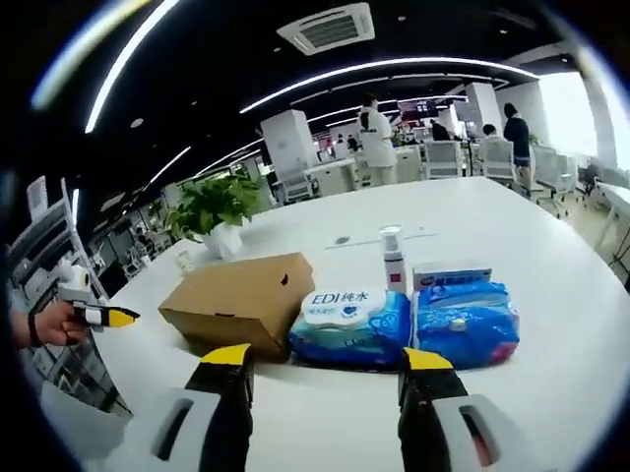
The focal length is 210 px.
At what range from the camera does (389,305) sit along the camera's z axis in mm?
227

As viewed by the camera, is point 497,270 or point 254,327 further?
point 497,270

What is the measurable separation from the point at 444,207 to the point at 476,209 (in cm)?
10.9

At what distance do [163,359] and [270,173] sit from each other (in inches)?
226.78

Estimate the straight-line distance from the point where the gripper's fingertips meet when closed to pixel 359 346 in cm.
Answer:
10.1

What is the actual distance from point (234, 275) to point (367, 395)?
0.908 feet

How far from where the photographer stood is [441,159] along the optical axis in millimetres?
2323

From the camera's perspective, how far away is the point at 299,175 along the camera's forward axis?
3209 millimetres

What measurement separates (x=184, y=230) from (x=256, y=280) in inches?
22.93

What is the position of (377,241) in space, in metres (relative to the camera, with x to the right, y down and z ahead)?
(0.127, -0.031, 0.503)

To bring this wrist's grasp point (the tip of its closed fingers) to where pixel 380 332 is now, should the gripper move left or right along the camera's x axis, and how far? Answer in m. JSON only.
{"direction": "right", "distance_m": 0.045}

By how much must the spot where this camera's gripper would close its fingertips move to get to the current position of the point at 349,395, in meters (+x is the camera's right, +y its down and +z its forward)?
(0.016, 0.106, 0.068)

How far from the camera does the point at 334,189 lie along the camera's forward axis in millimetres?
3169

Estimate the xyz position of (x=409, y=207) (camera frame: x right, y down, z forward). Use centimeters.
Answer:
(27.6, -15.3, 64.4)

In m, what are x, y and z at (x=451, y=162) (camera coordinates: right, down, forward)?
(1.721, -1.256, 2.287)

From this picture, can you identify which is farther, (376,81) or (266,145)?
(266,145)

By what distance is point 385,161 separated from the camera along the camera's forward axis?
237.6 cm

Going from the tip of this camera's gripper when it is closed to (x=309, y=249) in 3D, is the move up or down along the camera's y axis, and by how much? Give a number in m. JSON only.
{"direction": "up", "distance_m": 0.068}

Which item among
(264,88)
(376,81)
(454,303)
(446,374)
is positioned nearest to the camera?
(446,374)

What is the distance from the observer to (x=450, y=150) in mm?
2208

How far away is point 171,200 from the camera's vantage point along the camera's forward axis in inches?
187.15

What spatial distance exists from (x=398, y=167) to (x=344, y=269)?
2.858 metres

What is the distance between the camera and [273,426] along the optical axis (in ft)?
0.573

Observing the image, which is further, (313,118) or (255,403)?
(313,118)

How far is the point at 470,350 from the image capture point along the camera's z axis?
165 mm

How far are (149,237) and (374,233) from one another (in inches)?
238.33

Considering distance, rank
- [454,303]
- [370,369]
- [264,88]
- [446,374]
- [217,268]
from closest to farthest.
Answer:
[446,374] → [454,303] → [370,369] → [217,268] → [264,88]
